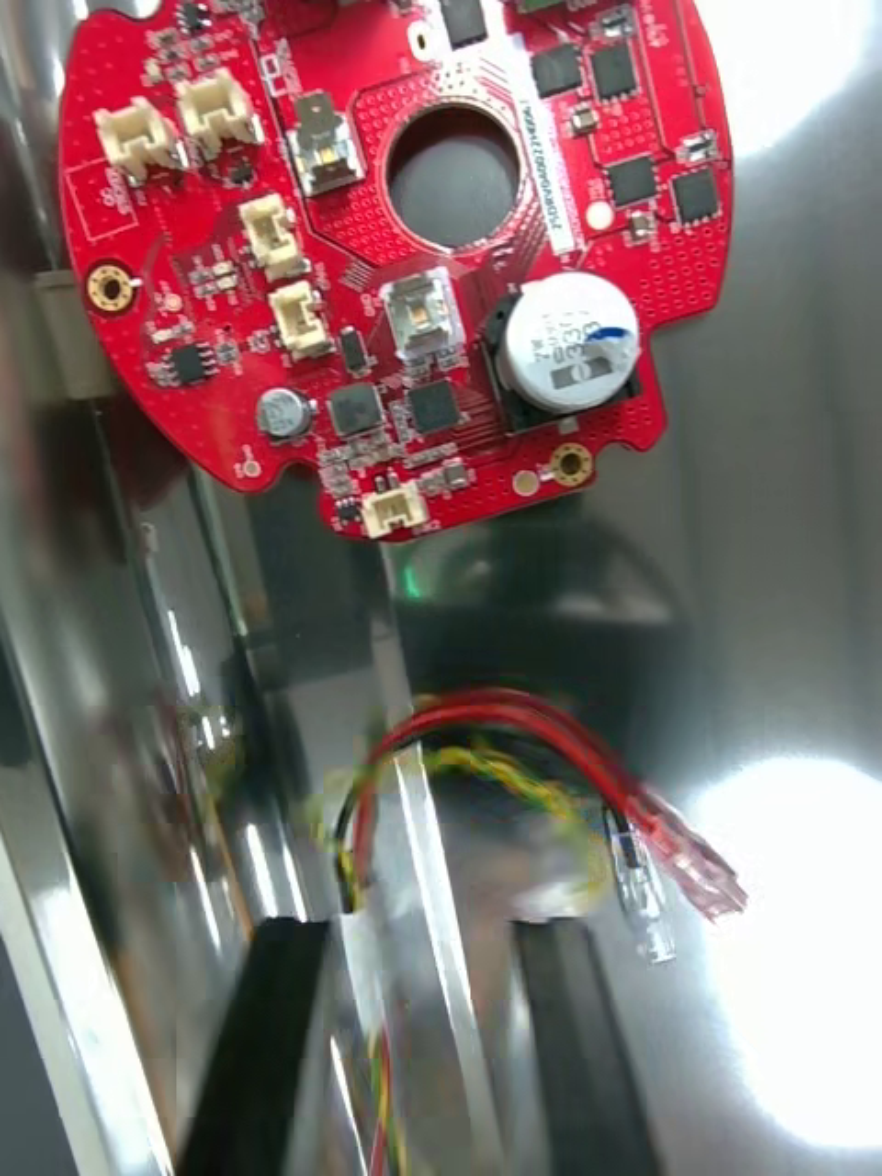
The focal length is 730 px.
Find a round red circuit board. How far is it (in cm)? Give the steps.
Pixel: (394, 258)
Endpoints: (76, 271), (723, 271)
Size in pixels = 723 - 76 = 647 px
Real size ~ 8.9 cm
Distance = focal length * real size / size in pixels = 730 * 8.9 / 647 = 10.0 cm
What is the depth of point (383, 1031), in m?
0.136
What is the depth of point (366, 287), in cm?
9.8
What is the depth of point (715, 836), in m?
0.120
